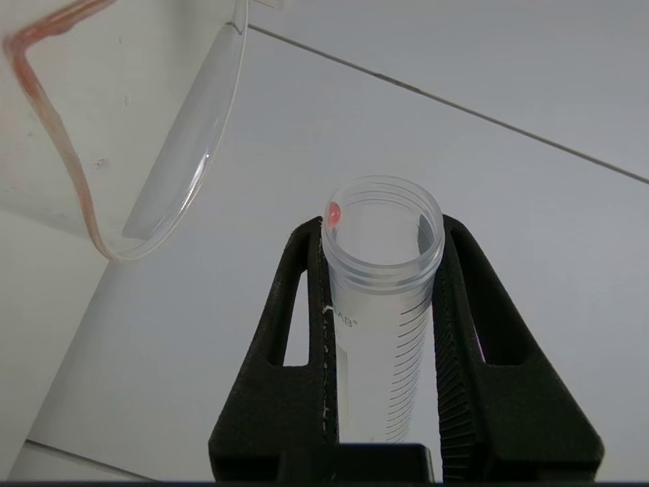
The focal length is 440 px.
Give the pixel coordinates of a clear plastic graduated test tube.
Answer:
(380, 284)

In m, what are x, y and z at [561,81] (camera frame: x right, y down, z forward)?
(0.240, -0.164, 0.435)

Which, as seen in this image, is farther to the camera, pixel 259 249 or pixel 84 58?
pixel 259 249

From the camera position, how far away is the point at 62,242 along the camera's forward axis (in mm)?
266

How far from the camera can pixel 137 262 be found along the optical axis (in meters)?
0.37

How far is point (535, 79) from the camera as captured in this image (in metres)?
0.43

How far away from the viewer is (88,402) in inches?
13.64

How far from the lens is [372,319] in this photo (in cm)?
15.6

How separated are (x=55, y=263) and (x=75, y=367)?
0.12 metres

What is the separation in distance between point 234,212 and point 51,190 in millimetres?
162

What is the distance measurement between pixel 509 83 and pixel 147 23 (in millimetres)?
333

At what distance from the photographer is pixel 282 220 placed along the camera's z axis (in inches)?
15.32

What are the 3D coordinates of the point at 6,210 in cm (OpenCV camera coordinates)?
(-14.9, -1.6, 21.1)

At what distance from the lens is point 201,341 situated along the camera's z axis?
36.3 centimetres

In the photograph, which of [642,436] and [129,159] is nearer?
[129,159]

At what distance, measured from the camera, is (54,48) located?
0.21m

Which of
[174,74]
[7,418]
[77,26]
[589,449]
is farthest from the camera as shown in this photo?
[174,74]

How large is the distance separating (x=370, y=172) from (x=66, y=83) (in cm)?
24.8
